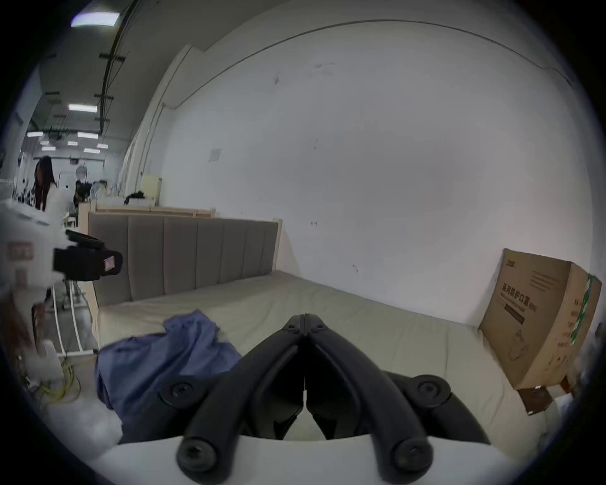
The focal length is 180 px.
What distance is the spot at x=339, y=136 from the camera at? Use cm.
106.1 cm
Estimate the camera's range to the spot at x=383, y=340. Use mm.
590 mm
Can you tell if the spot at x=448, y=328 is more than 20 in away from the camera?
yes
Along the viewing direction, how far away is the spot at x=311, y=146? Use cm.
116.6 cm
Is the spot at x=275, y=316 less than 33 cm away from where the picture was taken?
no
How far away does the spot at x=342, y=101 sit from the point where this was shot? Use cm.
101.8 cm
